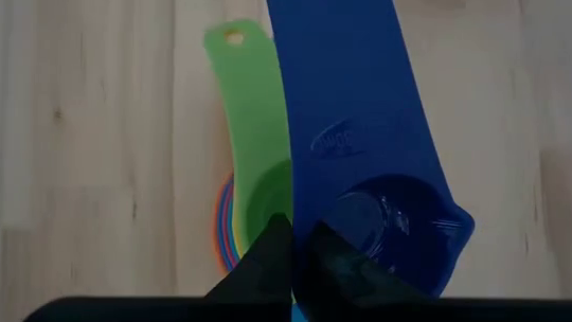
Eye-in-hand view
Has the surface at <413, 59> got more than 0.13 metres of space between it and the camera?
Yes

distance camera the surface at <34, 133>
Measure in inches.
About 7.4 inches

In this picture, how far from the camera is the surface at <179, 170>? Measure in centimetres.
About 20.1 centimetres

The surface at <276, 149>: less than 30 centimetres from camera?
Yes

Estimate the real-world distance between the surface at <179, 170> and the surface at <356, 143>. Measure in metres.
About 0.127 metres

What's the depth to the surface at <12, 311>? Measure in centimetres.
About 17.0 centimetres

